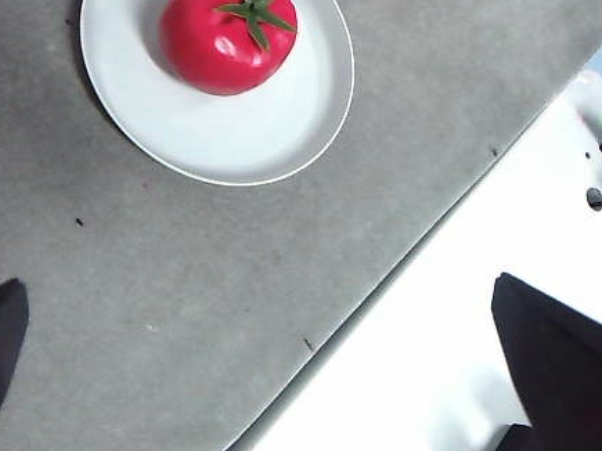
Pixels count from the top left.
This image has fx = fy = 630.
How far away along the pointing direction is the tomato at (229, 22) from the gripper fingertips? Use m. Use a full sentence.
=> The approach-axis offset between the TCP and the tomato at (229, 22) is 0.260 meters.
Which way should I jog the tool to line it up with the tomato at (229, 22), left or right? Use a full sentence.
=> In this image, the tomato at (229, 22) sits on the gripper's left.
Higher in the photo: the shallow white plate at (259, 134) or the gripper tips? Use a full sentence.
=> In the photo, the shallow white plate at (259, 134) appears higher than the gripper tips.
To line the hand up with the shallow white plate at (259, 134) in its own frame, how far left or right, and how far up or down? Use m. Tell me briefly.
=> Go 0.003 meters left and 0.070 meters down.
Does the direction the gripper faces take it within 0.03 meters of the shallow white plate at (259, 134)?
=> no
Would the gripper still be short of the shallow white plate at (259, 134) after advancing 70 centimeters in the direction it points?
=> no
